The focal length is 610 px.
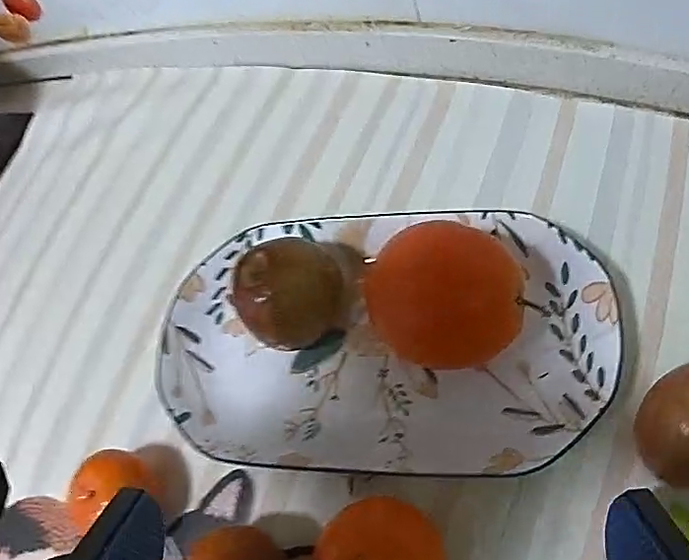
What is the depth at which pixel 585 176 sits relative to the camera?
1.250ft

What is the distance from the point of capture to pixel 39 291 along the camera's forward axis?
483mm

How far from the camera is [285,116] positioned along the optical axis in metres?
0.487

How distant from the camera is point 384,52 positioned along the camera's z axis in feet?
1.506

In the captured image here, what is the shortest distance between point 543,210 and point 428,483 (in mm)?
188

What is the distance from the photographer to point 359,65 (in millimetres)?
483

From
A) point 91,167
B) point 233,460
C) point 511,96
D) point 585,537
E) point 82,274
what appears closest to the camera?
point 585,537

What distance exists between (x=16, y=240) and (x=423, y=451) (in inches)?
17.31

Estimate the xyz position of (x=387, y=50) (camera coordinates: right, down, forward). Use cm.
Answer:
(3.2, -18.1, 45.6)

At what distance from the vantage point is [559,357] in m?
0.320

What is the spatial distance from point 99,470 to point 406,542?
18.8cm

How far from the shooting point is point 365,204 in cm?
42.1

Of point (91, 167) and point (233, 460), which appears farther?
point (91, 167)

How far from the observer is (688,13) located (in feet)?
1.051

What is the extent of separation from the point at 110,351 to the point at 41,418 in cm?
7.9

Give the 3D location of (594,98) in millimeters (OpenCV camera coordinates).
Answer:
(184, -139, 413)

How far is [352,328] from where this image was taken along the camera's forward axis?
368mm

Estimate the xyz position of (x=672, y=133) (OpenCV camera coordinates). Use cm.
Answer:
(22.9, -10.8, 37.7)

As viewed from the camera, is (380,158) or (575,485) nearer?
(575,485)

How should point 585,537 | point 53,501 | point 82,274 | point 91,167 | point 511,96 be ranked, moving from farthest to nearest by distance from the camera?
point 91,167 → point 82,274 → point 511,96 → point 53,501 → point 585,537

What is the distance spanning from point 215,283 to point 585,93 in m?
0.299

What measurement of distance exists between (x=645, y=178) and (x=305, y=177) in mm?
242
